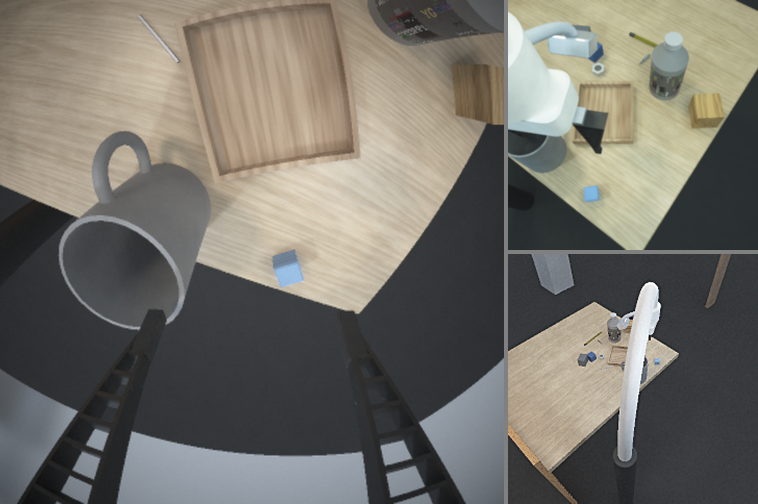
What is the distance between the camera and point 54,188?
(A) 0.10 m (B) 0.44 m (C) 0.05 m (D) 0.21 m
D
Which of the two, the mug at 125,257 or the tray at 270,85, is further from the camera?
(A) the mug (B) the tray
A
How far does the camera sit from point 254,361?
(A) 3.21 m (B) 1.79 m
B
